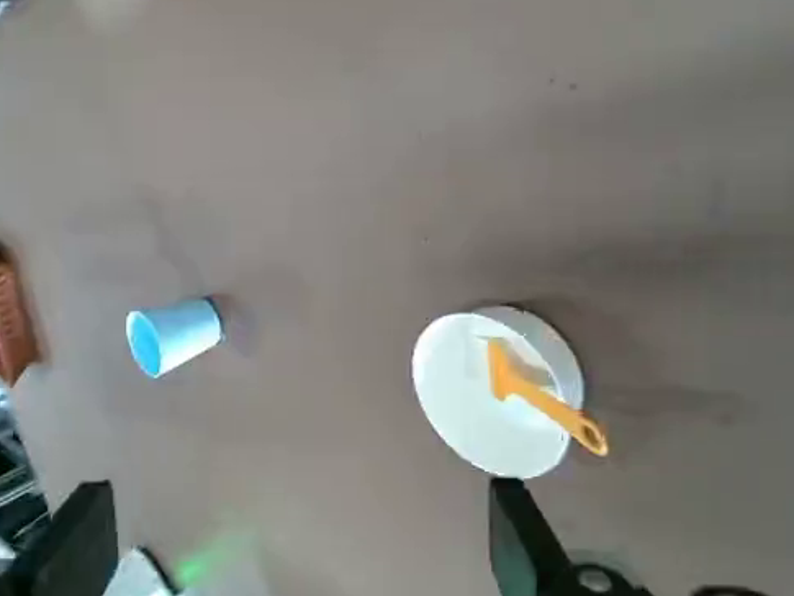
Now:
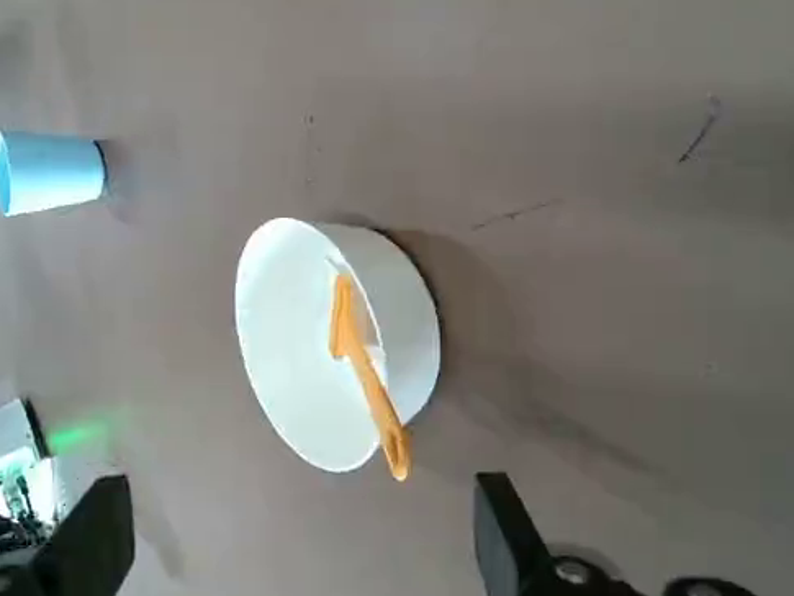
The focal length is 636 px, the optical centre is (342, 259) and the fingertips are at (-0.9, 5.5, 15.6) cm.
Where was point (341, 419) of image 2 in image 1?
[519, 440]
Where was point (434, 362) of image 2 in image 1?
[579, 381]
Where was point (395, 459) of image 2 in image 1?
[593, 443]
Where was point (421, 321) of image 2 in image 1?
[565, 355]
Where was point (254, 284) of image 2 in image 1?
[427, 366]
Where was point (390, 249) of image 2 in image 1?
[525, 315]
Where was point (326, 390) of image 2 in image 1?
[497, 424]
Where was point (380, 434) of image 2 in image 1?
[570, 431]
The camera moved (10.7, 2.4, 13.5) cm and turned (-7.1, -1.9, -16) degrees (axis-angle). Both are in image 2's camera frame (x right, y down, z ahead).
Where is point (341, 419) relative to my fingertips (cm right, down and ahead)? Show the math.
Match in image 1: (519, 440)
Lens distortion: small
Without the rotation = (519, 440) rotated by (7.1, 1.9, 16) degrees = (491, 403)
Parallax in x = 491 − 341 = 150 px
Pixels from centre = 491 − 342 = 149 px
Depth = (focal length × move right − pixels from centre × move ahead) / parallax = (636 × 10.7 − 149 × 13.5) / 150 = (6805.2 − 2011.5) / 150 = 4793.7 / 150 = 32.0 cm
Right of the camera = (x − centre x) × depth / focal length = (341 − 342) × 32.0 / 636 = -0.1 cm
Down from the camera = (y − centre y) × depth / focal length = (419 − 259) × 32.0 / 636 = 8.1 cm
From the fingertips = (right, down, depth) − fingertips = (-0.1, 8.1, 32.0) − (-0.9, 5.5, 15.6) = (0.8, 2.6, 16.4) cm
Would the fingertips close on that exact spot? no
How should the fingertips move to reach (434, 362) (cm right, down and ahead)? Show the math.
Match in image 1: (579, 381)
Lens distortion: small
Without the rotation = (579, 381) rotated by (7.1, 1.9, 16) degrees = (566, 365)
Parallax in x = 566 − 434 = 132 px
Pixels from centre = 566 − 342 = 224 px
Depth = (focal length × move right − pixels from centre × move ahead) / parallax = (636 × 10.7 − 224 × 13.5) / 132 = (6805.2 − 3024) / 132 = 3781.2 / 132 = 28.6 cm
Right of the camera = (x − centre x) × depth / focal length = (434 − 342) × 28.6 / 636 = 4.1 cm
Down from the camera = (y − centre y) × depth / focal length = (362 − 259) × 28.6 / 636 = 4.6 cm
From the fingertips = (right, down, depth) − fingertips = (4.1, 4.6, 28.6) − (-0.9, 5.5, 15.6) = (5.0, -0.9, 13.0) cm
Would the fingertips close on that exact spot? no
